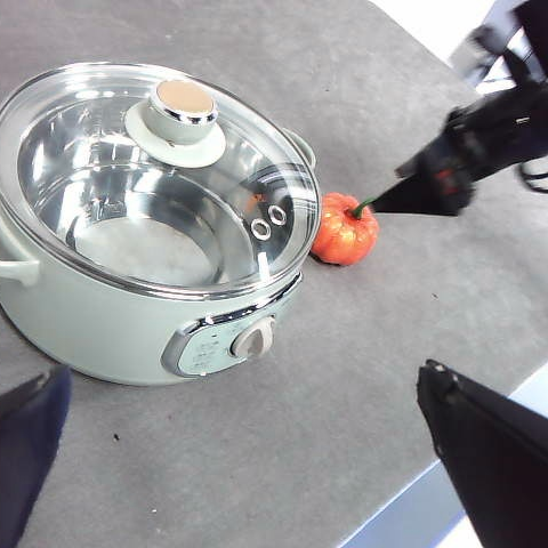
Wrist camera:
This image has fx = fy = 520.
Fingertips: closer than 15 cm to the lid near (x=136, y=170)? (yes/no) No
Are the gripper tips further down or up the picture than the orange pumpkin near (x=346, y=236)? Down
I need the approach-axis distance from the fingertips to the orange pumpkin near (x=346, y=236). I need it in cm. 41.0 cm
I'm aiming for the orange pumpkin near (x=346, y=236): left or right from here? Right
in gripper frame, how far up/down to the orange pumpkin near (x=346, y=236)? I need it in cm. Down by 8.2 cm
